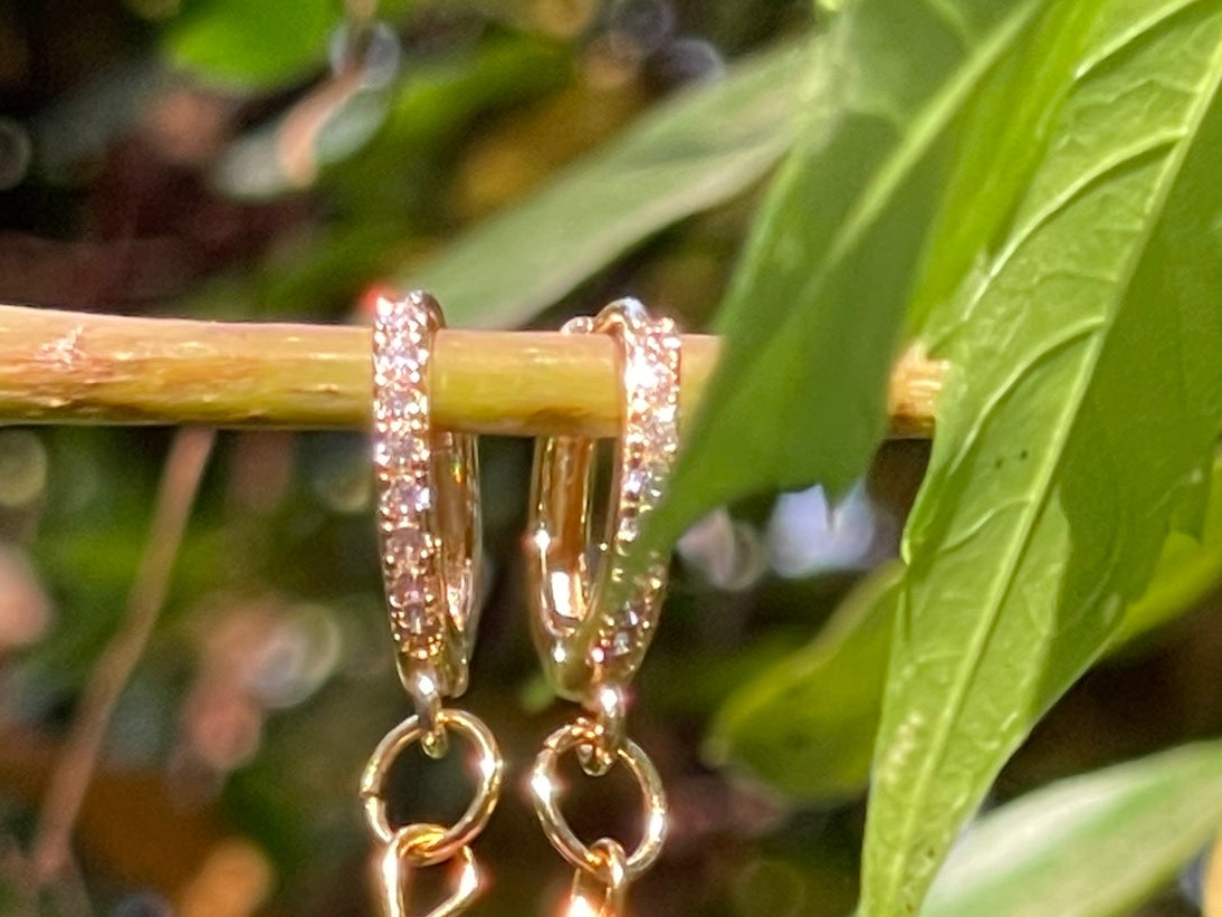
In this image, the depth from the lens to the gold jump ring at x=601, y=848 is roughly one hundred nineteen millimetres.
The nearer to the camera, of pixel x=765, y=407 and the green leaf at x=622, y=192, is pixel x=765, y=407.
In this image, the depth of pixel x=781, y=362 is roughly ninety-two millimetres.
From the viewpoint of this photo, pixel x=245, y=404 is ninety-eight millimetres away.
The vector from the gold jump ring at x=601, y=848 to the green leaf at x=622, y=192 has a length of fifty-one millimetres.
